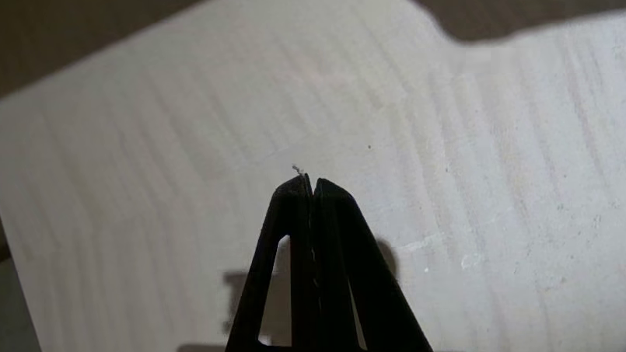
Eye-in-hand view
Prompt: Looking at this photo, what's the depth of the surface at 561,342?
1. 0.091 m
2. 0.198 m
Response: 2

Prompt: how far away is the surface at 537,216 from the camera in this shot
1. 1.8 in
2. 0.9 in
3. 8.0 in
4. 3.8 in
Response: 3

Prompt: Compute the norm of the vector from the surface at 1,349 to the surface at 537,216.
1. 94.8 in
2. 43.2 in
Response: 2

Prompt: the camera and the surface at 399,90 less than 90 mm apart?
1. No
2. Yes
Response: 1

